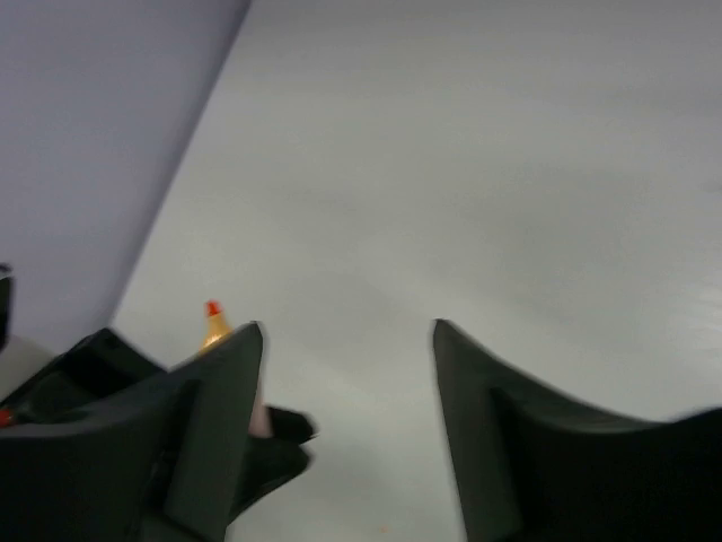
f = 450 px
Input: Need depth of point (370, 71) from the camera. Tell me briefly.
Output: Somewhere near 483 millimeters.
Input: What's farther from the viewpoint: point (275, 496) or point (133, 61)? Tell me briefly.
Output: point (133, 61)
Input: Which is farther from the spot the photo was taken from, point (65, 127) or point (485, 22)? Tell me briefly.
Output: Point (65, 127) sits farther back.
Input: What is the depth value of point (167, 253)? Tell me briefly.
Output: I'd estimate 608 millimeters.
Input: Along the viewing direction, how far away is point (481, 145)? Tell me briefly.
Output: 380 millimeters from the camera.
Input: What is the direct line distance between point (275, 496) and point (370, 71)? Tell me briefly.
Output: Best guess: 437 millimeters.
